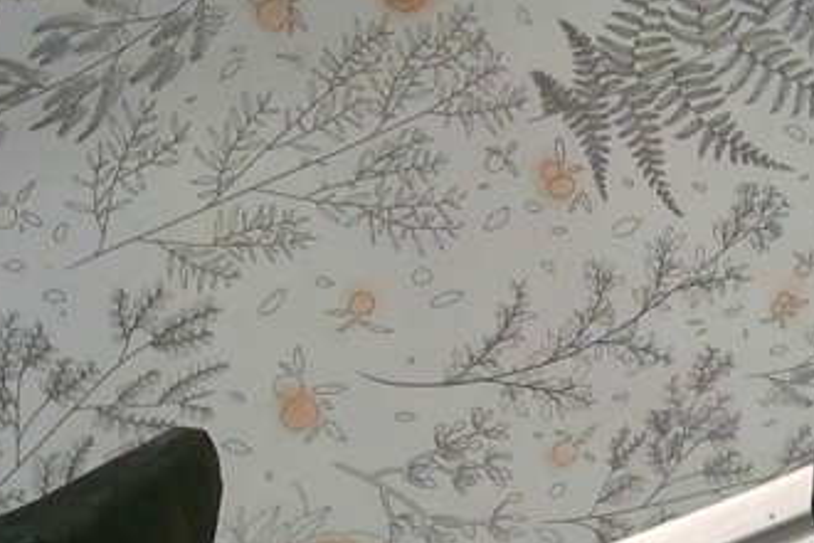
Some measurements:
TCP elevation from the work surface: 19 cm
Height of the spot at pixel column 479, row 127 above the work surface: 0 cm
